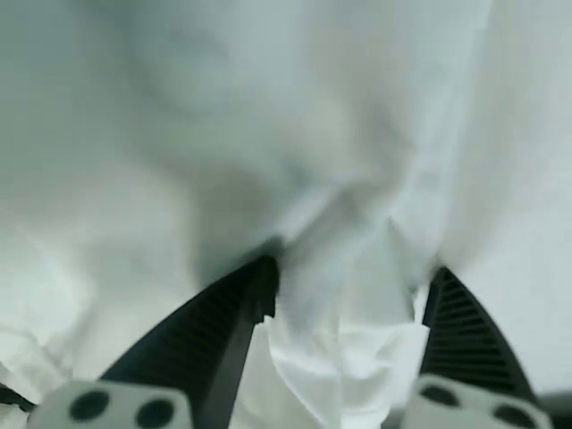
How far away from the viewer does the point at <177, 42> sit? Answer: roughly 0.098 m
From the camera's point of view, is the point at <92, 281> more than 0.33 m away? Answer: no
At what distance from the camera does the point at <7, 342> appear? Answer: roughly 0.164 m
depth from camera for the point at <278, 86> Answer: roughly 0.103 m
